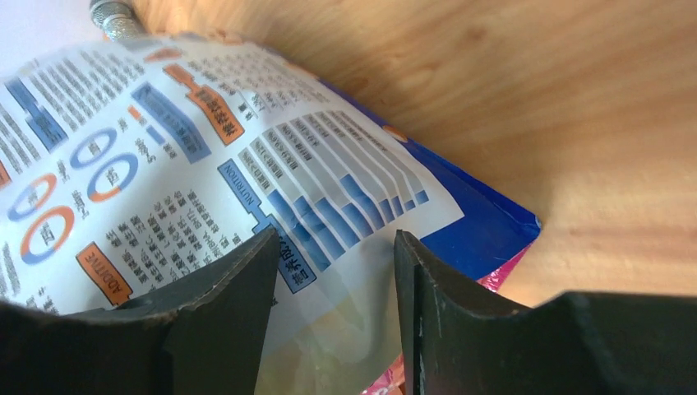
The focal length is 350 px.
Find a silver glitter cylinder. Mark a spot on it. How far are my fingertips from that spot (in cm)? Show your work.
Where the fingertips would meet: pixel (330, 238), depth ≈ 14.9 cm
Silver glitter cylinder: pixel (114, 18), depth ≈ 47.3 cm
Forward = object depth - fingertip depth = 47.3 - 14.9 = 32.4 cm
Right of the fingertips ≈ -30.6 cm
Down from the fingertips ≈ -25.8 cm
Total distance = √(forward² + right² + down²) = √(32.4² + (-30.6)² + (-25.8)²) = 51.5 cm
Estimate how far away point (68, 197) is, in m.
0.14
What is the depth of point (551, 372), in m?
0.04
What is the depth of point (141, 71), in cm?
16.6
